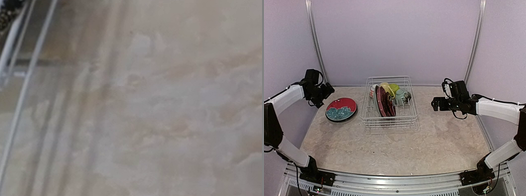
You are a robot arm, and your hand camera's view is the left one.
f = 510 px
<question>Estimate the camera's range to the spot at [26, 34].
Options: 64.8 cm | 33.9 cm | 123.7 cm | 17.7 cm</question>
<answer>33.9 cm</answer>
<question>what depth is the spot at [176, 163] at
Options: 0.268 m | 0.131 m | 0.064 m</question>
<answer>0.268 m</answer>
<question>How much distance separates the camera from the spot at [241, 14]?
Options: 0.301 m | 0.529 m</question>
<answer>0.301 m</answer>
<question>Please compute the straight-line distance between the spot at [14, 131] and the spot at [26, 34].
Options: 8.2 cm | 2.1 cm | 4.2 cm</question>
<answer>8.2 cm</answer>
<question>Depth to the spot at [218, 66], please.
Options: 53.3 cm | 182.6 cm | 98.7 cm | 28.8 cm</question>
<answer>28.8 cm</answer>
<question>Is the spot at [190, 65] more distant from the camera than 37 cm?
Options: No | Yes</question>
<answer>No</answer>
